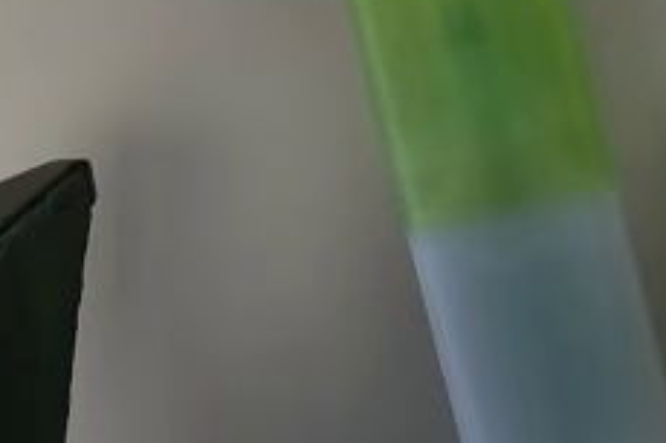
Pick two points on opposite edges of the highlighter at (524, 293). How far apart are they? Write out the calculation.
Actual size ≈ 2.5 cm
Edges: (429, 318), (634, 266)
Size in the image = sqrt((634 - 429)^2 + (318 - 266)^2) = 211 px
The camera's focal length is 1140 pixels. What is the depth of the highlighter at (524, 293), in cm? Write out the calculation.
Distance from the camera = focal length * actual size / size in the image = 1140 * 2.5 / 211 = 13.5 cm
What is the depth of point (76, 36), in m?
0.15
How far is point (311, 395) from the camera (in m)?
0.14
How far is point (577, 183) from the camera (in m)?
0.13
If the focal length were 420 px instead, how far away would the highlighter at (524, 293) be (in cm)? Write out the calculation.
Distance from the camera = focal length * actual size / size in the image = 420 * 2.5 / 211 = 5.0 cm
